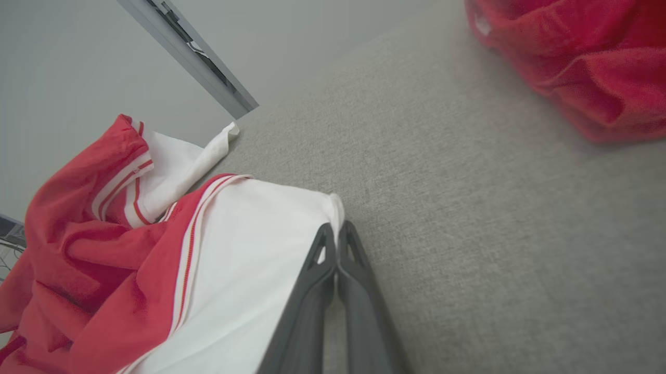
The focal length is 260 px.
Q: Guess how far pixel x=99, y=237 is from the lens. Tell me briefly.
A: 16.8 centimetres, roughly.
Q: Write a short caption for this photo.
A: Gripper pinching a piece of clothing
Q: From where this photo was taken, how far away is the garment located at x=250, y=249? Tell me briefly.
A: About 12.7 centimetres.
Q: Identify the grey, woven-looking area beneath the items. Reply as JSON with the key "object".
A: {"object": "fabric-covered surface"}
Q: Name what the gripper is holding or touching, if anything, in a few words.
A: White part of a red and white garment
